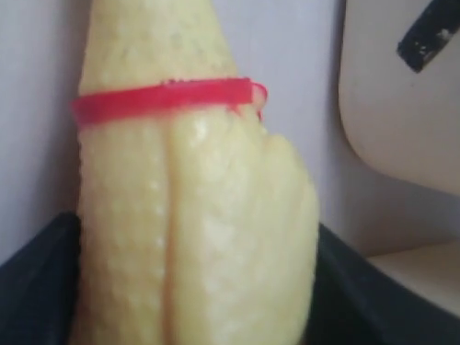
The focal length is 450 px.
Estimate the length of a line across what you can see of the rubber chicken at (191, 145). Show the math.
Real span ≈ 4.9 cm
Edge pixels: (79, 140), (294, 150)
Apparent span = √((294 − 79)² + (150 − 140)²) = 215 px
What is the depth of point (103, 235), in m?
0.10
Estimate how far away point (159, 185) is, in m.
0.09
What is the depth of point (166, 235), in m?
0.09
